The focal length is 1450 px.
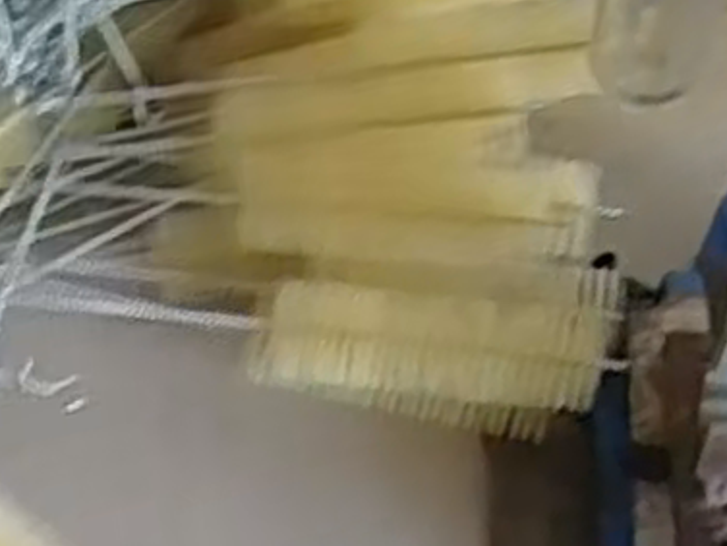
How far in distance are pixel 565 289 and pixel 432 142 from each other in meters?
0.070

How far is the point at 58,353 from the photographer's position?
1.762 feet

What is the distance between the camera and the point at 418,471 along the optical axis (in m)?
0.513

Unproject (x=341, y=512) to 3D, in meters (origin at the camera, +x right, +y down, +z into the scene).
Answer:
(-0.008, 0.084, 0.505)

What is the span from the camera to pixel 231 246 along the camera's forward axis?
1.758ft

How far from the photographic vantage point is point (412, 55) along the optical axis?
1.669ft

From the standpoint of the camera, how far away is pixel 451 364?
49.3 centimetres

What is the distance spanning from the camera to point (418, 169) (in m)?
0.511

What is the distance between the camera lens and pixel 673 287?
1.754 feet

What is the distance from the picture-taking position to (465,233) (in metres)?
0.512

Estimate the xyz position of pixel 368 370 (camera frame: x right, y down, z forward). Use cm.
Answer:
(0.2, 3.4, 50.0)

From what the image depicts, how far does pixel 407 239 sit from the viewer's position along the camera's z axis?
51.6cm

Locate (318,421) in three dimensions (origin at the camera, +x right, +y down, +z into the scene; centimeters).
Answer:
(-1.6, 5.4, 52.3)
